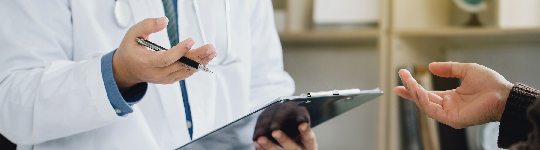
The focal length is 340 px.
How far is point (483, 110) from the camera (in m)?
0.541
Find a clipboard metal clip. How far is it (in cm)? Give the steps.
Pixel: (332, 93)
Endpoints: (300, 95), (359, 90)
Size in pixels = √((359 - 300)² + (95 - 90)²) = 59 px
Actual size ≈ 9.7 cm
Distance from the camera = focal length · actual size / size in pixels = 340 · 9.7 / 59 = 55.9 cm
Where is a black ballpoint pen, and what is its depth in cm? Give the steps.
Pixel: (180, 60)
Endpoints: (135, 38), (211, 72)
Size in pixels = √((211 - 135)² + (72 - 38)²) = 83 px
Actual size ≈ 11.8 cm
Distance from the camera = focal length · actual size / size in pixels = 340 · 11.8 / 83 = 48.3 cm
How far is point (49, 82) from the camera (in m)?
0.567
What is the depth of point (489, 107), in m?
0.538
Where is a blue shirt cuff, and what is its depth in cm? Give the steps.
Pixel: (114, 91)
Endpoints: (101, 57), (133, 111)
Size in pixels = √((133 - 101)² + (111 - 57)²) = 63 px
Actual size ≈ 10.3 cm
Distance from the camera = focal length · actual size / size in pixels = 340 · 10.3 / 63 = 55.6 cm
